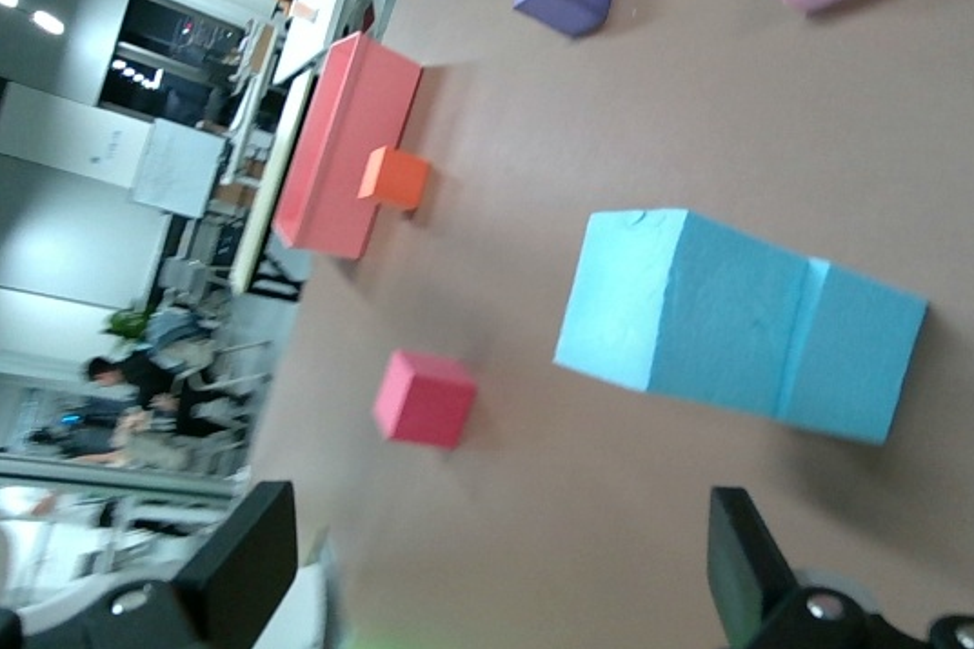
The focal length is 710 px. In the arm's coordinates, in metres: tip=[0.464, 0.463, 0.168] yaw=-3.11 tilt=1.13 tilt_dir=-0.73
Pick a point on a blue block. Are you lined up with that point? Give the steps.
Blue block: at (685, 306)
Where the gripper would land if lowered vertically: (948, 550)
Error right in the image: about -0.003 m
Error up in the image: about 0.070 m
Image right, in the arm's axes = (cos(yaw), sin(yaw)) = (cos(-3.11), sin(-3.11)) = (-1.000, -0.032)
Image up, in the arm's axes = (-sin(yaw), cos(yaw)) = (0.032, -1.000)
Move = error right * image right + error up * image up = -0.003 * (-1.000, -0.032) + 0.070 * (0.032, -1.000) = (0.005, -0.070) m
New position = tip + move = (0.464, 0.463) + (0.005, -0.070) = (0.469, 0.393) m
Distance to move = sqrt(0.005^2 + (-0.070)^2) = 0.070 m
Lined up (within 0.02 m)? 0.070 >= 0.02, so no
